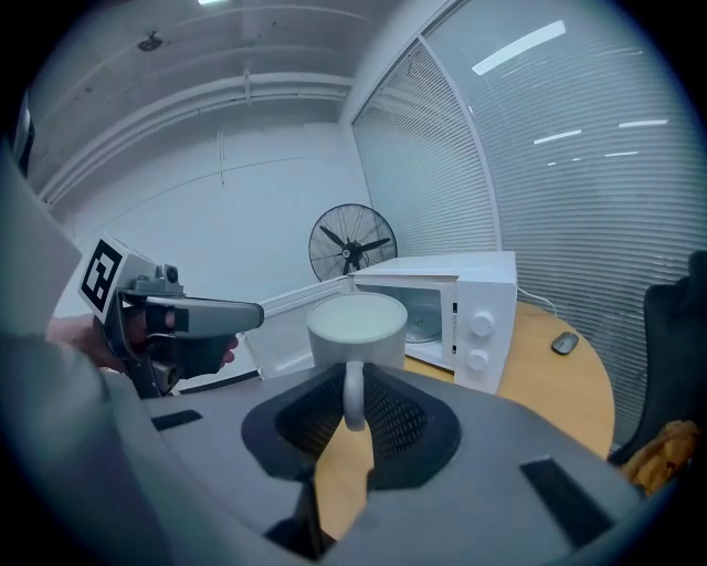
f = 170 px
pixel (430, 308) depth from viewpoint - 60.7 cm
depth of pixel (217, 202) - 123.1 cm
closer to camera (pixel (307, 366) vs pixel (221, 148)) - pixel (307, 366)
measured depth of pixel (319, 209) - 160.9 cm
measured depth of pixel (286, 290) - 156.7 cm
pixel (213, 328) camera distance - 11.2 cm
